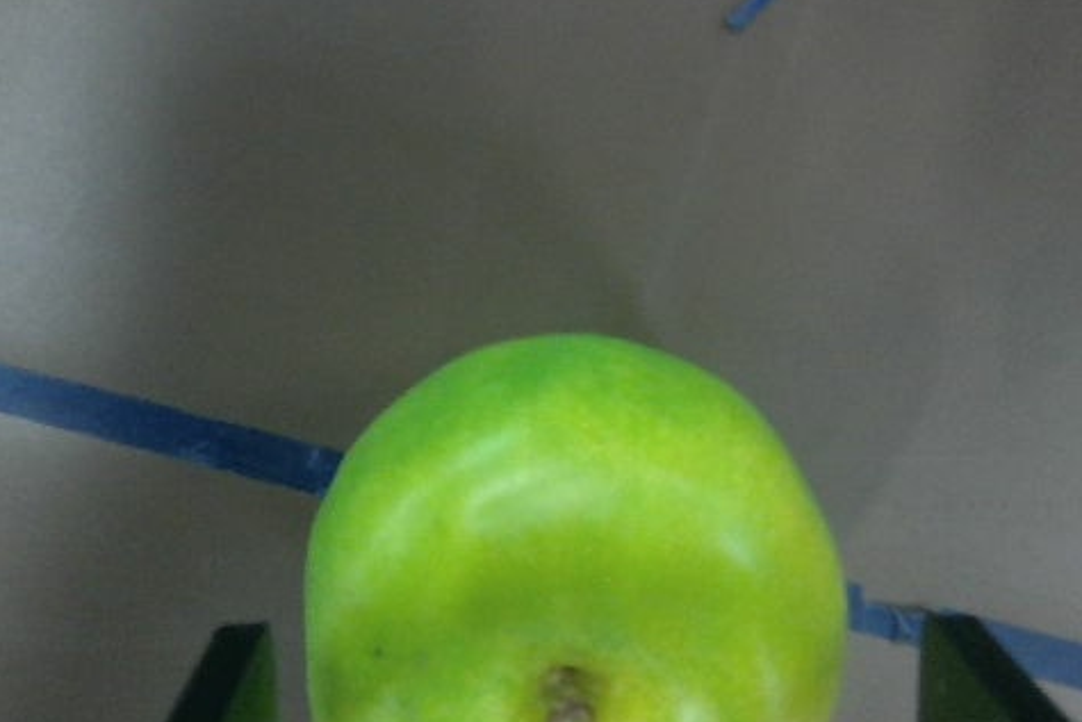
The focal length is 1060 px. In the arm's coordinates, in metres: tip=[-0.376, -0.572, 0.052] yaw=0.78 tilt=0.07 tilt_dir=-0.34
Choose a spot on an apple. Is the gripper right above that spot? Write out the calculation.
Apple: pixel (575, 579)
Spot straight below the gripper: (589, 642)
Error right in the image ≈ -0.004 m
Error up in the image ≈ 0.021 m
Image right, in the arm's axes = (cos(yaw), sin(yaw)) = (cos(0.78), sin(0.78)) = (0.711, 0.703)
Image up, in the arm's axes = (-sin(yaw), cos(yaw)) = (-0.703, 0.711)
Move = error right × image right + error up × image up = -0.004 × (0.711, 0.703) + 0.021 × (-0.703, 0.711) = (-0.018, 0.012) m
New position = tip + move = (-0.376, -0.572) + (-0.018, 0.012) = (-0.394, -0.560) m
Length of the move = √((-0.018)² + 0.012²) = 0.022 m
Lined up (within 0.02 m)? 0.022 ≥ 0.02, so no
